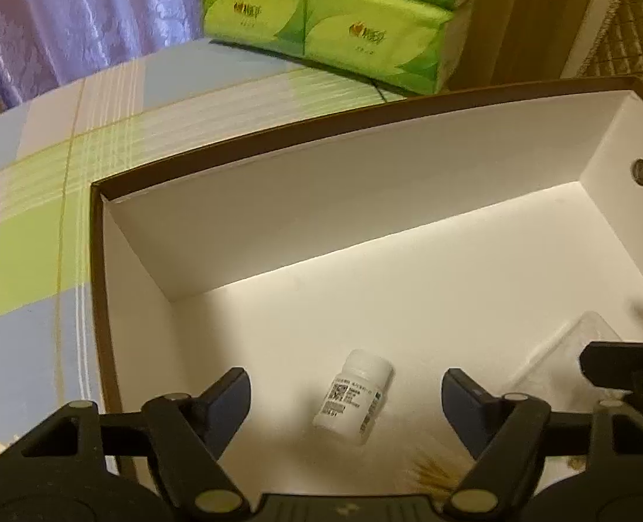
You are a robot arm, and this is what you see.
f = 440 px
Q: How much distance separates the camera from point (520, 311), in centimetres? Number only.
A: 26.6
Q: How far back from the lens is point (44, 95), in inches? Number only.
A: 16.1
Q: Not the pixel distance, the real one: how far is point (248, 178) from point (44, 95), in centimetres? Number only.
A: 38.6
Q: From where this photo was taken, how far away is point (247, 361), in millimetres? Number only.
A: 252
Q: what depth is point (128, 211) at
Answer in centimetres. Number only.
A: 19.3
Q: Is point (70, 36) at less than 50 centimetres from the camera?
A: no
